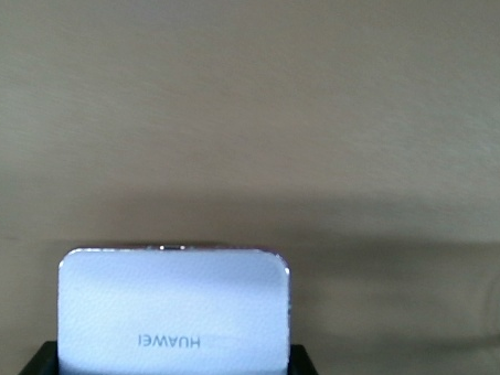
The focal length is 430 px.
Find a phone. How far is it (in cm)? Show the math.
Position in the image: (173, 332)
Edges: (59, 356), (288, 356)
Size in the image = 288 - 59 = 229 px
Actual size: about 7.4 cm
Depth = focal length * actual size / size in the image = 430 * 7.4 / 229 = 13.9 cm
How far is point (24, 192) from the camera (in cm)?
16.1
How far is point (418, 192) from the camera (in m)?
0.17
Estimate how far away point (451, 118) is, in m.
0.17
